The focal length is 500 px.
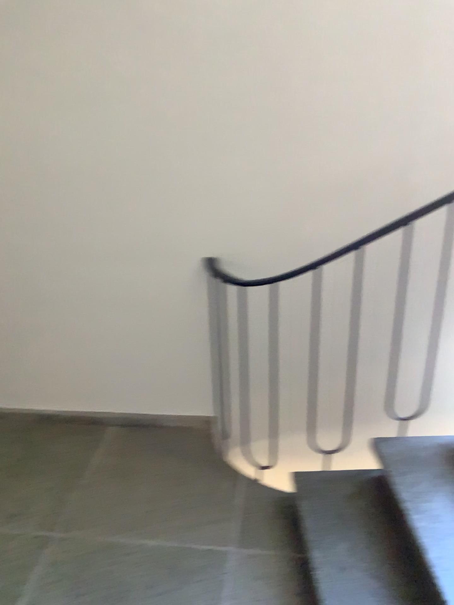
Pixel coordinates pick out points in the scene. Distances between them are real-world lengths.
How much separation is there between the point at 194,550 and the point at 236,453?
2.45 ft

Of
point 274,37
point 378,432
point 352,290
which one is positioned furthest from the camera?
point 378,432

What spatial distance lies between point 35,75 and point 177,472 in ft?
5.69

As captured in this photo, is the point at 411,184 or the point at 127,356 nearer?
the point at 411,184

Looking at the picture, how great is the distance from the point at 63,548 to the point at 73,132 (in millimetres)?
1597

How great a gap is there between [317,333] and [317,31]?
1.21 meters

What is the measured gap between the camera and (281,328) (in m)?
2.27

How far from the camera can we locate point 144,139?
6.57 feet

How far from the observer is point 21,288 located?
231 cm

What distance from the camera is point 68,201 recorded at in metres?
2.13

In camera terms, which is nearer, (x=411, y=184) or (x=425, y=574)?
(x=425, y=574)

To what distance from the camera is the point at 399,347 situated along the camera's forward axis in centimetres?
224

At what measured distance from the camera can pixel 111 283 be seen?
226 centimetres

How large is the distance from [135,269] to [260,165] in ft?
2.33

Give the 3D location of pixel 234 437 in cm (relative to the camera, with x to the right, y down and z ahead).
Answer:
(4, 71, 252)

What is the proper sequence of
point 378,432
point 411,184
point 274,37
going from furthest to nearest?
point 378,432 → point 411,184 → point 274,37

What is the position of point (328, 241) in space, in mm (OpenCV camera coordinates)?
(428, -228, 2092)

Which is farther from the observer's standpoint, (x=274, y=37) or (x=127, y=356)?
(x=127, y=356)

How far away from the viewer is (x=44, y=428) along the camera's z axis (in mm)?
2504

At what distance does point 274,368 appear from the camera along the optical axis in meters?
2.34

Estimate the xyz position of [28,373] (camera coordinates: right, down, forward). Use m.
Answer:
(-0.98, 0.38, 2.48)

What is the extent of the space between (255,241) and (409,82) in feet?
2.70

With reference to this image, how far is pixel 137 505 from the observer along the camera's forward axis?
2037 mm
